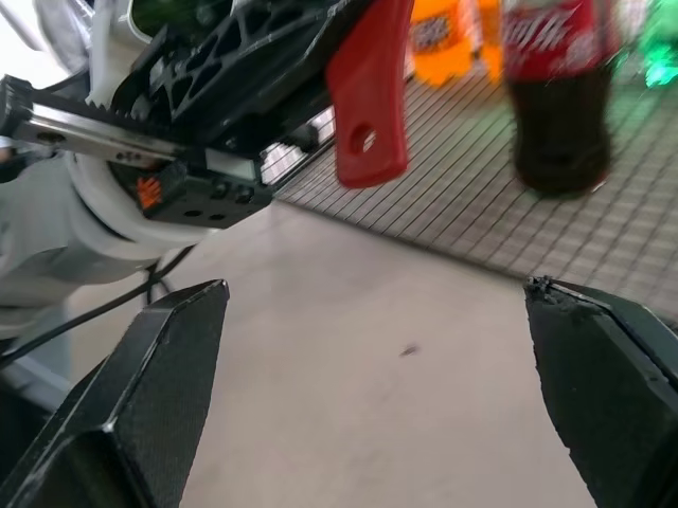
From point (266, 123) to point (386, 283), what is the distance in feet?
0.500

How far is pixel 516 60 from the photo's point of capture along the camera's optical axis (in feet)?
0.704

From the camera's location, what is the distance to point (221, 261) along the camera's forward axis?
0.330 meters

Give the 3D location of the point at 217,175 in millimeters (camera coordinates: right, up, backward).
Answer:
(-34, 23, -122)

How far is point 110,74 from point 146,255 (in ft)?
0.231

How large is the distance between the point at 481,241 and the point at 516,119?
2.90 inches

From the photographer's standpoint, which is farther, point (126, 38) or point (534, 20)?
point (534, 20)

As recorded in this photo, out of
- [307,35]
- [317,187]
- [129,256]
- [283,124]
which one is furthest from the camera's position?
[317,187]

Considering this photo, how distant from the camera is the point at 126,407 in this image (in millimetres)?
57

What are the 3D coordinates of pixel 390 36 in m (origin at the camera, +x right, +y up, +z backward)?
(0.012, 0.046, -0.088)

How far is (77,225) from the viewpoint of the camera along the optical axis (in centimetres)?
16.4

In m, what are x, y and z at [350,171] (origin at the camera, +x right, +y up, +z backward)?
(0.004, 0.019, -0.097)

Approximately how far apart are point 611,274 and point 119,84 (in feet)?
0.734

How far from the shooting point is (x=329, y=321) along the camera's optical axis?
0.247 m

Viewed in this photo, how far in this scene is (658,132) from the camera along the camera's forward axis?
25.3 centimetres

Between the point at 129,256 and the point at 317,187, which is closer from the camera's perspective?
the point at 129,256

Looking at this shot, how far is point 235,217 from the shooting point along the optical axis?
0.142m

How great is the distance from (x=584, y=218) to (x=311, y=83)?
192 millimetres

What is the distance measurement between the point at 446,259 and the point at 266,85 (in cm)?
17.1

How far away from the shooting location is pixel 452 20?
0.372 meters

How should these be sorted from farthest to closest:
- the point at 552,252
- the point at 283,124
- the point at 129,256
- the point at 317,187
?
1. the point at 317,187
2. the point at 552,252
3. the point at 129,256
4. the point at 283,124

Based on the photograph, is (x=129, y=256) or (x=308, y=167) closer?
(x=129, y=256)

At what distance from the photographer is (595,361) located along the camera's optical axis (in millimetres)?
71
